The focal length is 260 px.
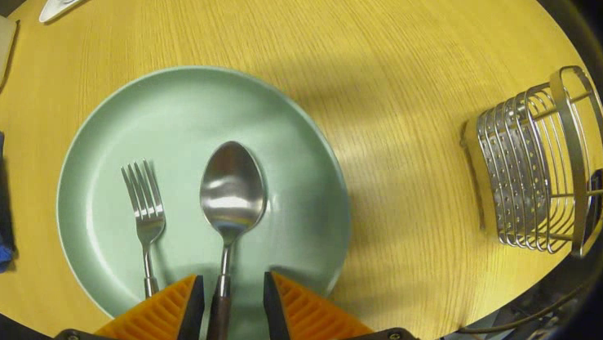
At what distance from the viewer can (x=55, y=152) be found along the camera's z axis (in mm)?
169

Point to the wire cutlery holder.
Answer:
(541, 163)

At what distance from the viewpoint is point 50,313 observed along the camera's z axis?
0.484 feet

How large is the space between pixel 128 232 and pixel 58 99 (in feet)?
0.612

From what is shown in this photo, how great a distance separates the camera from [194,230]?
161 millimetres

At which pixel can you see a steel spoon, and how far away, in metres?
(231, 191), 0.153 metres

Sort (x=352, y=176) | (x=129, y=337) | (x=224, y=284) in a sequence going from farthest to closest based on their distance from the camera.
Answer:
(x=352, y=176), (x=224, y=284), (x=129, y=337)

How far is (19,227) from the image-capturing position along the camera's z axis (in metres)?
0.157

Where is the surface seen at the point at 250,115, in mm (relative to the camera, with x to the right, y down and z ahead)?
(-31, -40, 164)

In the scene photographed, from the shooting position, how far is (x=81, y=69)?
0.178 metres

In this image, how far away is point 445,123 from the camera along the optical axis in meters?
0.173

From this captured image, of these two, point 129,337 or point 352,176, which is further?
point 352,176

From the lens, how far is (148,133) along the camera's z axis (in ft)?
0.544

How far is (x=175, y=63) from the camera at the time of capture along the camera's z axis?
17.8 centimetres

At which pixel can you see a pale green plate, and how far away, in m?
[197,114], 0.166 m

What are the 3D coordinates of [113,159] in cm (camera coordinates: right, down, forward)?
(-14.2, -0.9, 16.4)

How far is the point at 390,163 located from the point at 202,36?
0.182 meters

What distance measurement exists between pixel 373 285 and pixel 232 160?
134 millimetres

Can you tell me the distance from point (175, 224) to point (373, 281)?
0.143 meters

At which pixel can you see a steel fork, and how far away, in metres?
[146, 204], 0.158 metres

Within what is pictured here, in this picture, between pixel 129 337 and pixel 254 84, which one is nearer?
pixel 129 337
